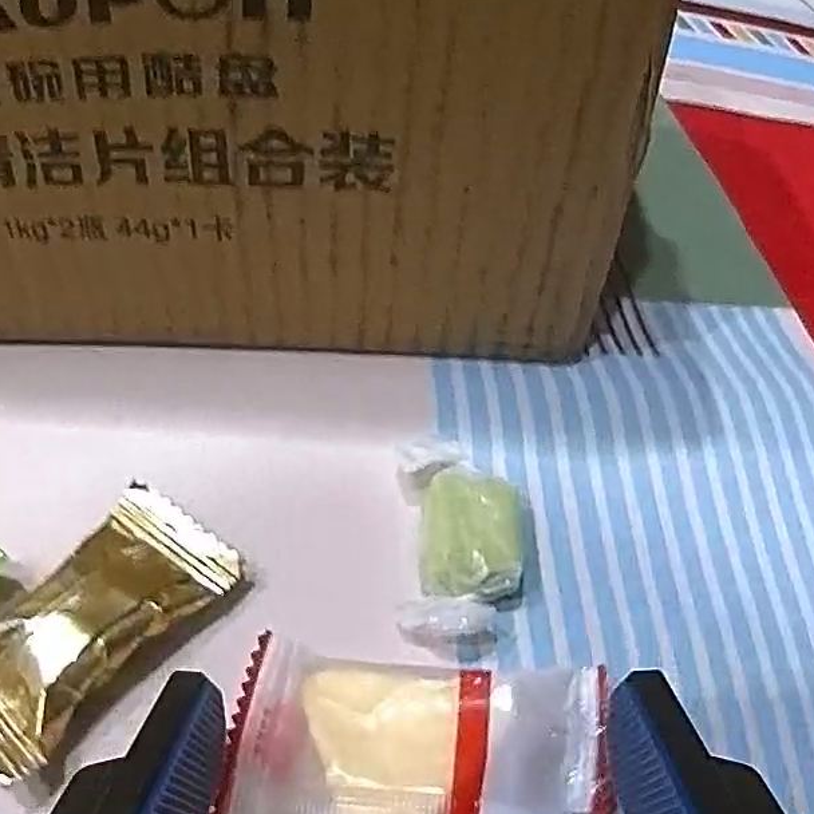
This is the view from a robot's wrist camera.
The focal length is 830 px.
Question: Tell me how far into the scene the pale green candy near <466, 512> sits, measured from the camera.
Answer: 15.2 cm

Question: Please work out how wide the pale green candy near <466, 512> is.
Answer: 1.9 cm

